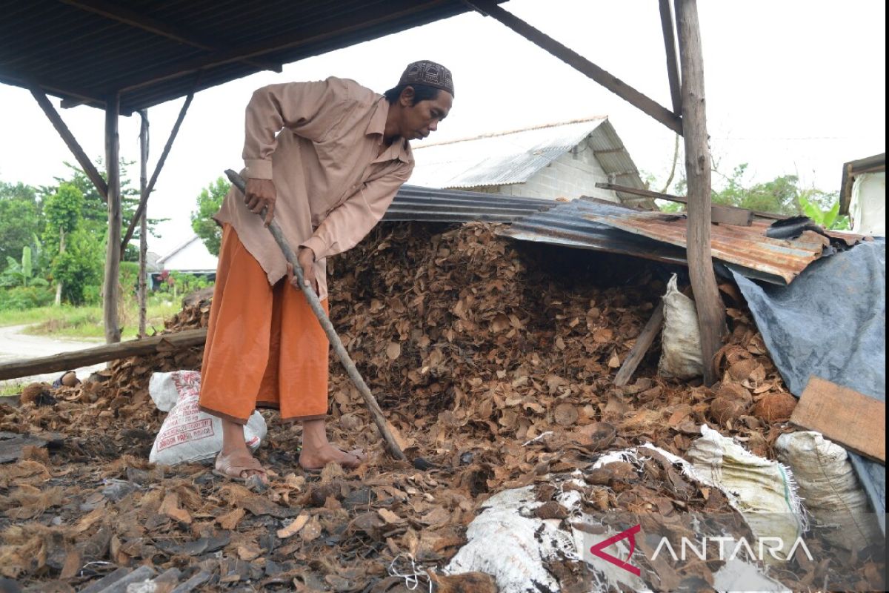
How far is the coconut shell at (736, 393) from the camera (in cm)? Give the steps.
Endpoints: (717, 390), (752, 399)
True size ≈ 16.8 cm
Size in pixels = √((752 − 717)² + (399 − 390)²) = 36 px
Focal length ≈ 640 px
Distance from the camera = focal length × true size ÷ size in pixels = 640 × 16.8 ÷ 36 = 298.7 cm
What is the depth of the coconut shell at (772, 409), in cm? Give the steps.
Endpoints: (754, 406), (795, 406)
True size ≈ 18.3 cm
Size in pixels = 795 − 754 = 41 px
Distance from the camera = focal length × true size ÷ size in pixels = 640 × 18.3 ÷ 41 = 285.7 cm
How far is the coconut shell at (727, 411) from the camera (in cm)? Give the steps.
Endpoints: (709, 408), (746, 408)
True size ≈ 16.9 cm
Size in pixels = 746 − 709 = 37 px
Distance from the camera = focal length × true size ÷ size in pixels = 640 × 16.9 ÷ 37 = 292.3 cm
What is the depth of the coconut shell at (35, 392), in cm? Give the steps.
Endpoints: (20, 398), (55, 399)
True size ≈ 25.4 cm
Size in pixels = √((55 − 20)² + (399 − 398)²) = 35 px
Distance from the camera = focal length × true size ÷ size in pixels = 640 × 25.4 ÷ 35 = 464.5 cm
